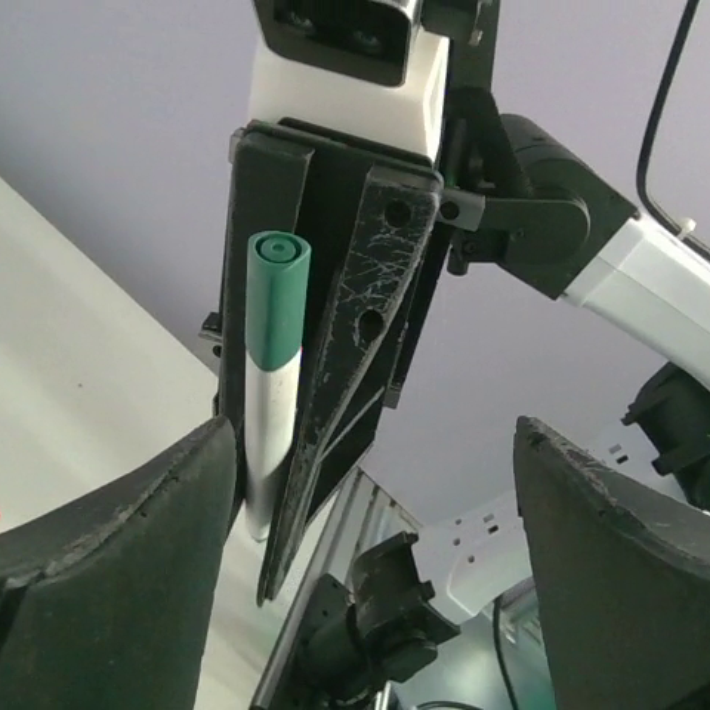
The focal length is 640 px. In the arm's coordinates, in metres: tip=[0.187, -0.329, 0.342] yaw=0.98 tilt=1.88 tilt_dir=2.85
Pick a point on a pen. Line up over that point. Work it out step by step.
Pen: pixel (278, 252)
Going straight down, the gripper lands: below the picture
Error right in the picture ~ -0.044 m
Error up in the picture ~ -0.002 m
Picture right, in the arm's axes = (cos(yaw), sin(yaw)) = (cos(0.98), sin(0.98)) = (0.557, 0.830)
Picture up, in the arm's axes = (-sin(yaw), cos(yaw)) = (-0.830, 0.557)
Move = error right * picture right + error up * picture up = -0.044 * (0.557, 0.830) + (-0.002) * (-0.830, 0.557) = (-0.023, -0.038) m
New position = tip + move = (0.187, -0.329) + (-0.023, -0.038) = (0.164, -0.367) m
Length of the move = sqrt((-0.023)**2 + (-0.038)**2) = 0.044 m
Lined up before moving (within 0.02 m)? 0.044 >= 0.02, so no
